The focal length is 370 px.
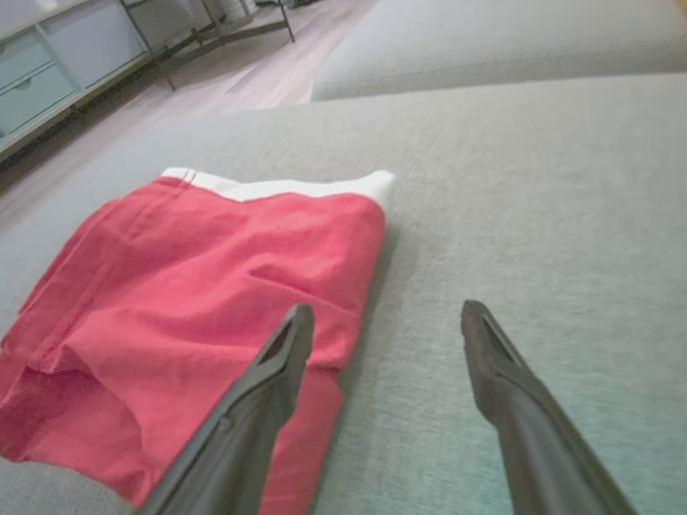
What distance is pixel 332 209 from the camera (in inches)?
7.26

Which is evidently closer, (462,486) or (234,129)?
(462,486)

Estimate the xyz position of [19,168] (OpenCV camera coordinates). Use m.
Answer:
(-1.659, -0.458, 2.043)

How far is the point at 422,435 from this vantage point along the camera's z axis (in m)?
0.143

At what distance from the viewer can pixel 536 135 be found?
0.821 ft

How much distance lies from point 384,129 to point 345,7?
2671mm

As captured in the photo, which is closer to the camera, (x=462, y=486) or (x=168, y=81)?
(x=462, y=486)

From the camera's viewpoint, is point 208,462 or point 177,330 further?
point 177,330

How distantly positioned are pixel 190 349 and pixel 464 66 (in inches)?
20.24

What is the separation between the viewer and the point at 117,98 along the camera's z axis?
2454 millimetres

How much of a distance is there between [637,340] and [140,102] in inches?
100.43

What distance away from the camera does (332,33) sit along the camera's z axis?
6.946ft

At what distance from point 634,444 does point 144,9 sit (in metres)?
2.933

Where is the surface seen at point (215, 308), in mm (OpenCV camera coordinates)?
(-52, 21, 154)

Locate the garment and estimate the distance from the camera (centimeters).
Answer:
(201, 284), 17.5 centimeters

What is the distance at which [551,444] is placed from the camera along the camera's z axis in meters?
0.060

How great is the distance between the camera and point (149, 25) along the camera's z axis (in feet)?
7.675

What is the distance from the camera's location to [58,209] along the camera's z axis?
1.434ft
